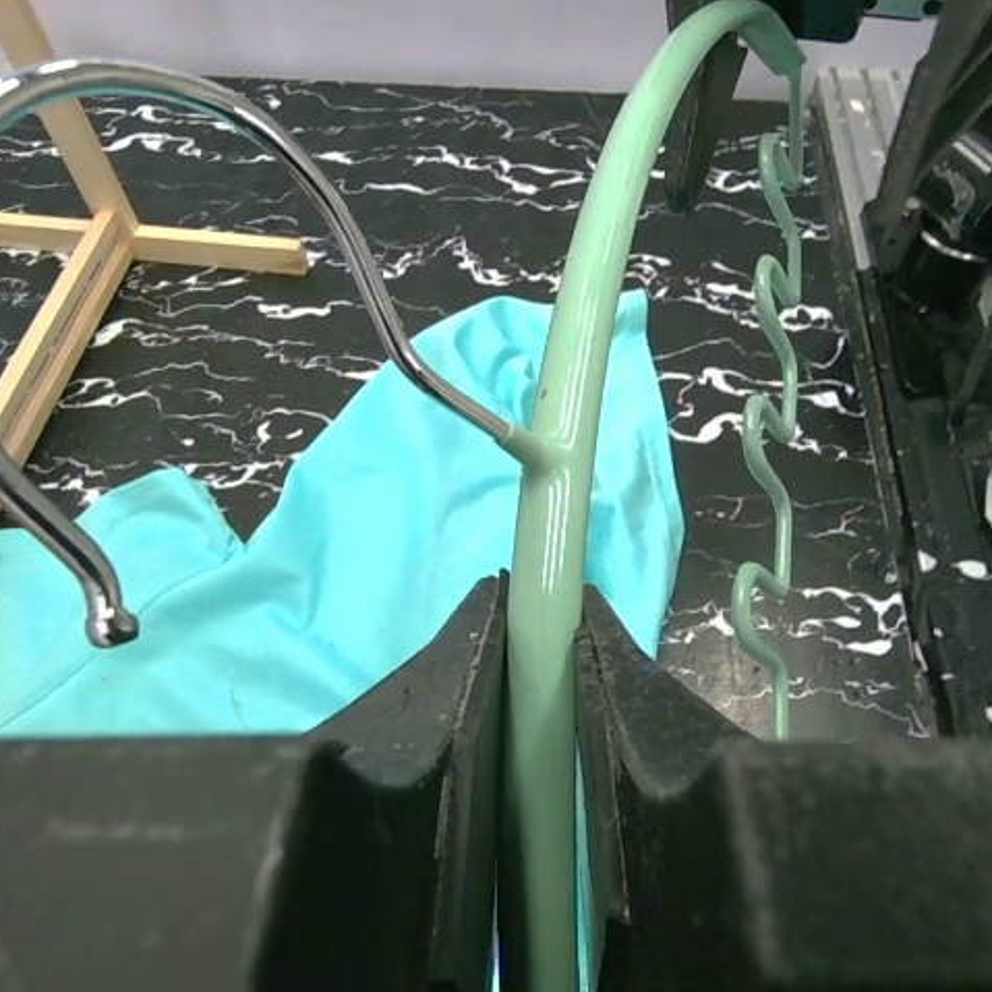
[INFO] end effector to the cloth at pixel x=268, y=630 axial (m): 0.15
[INFO] required lateral move for the cloth at pixel x=268, y=630: left
